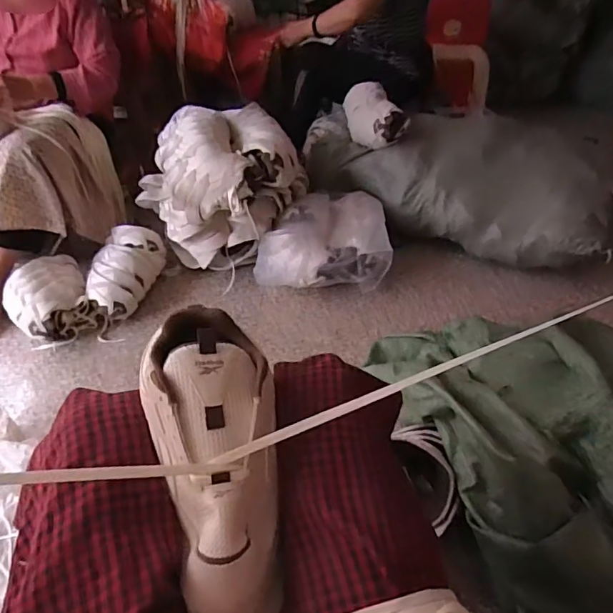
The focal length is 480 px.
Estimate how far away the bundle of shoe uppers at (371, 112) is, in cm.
152.6
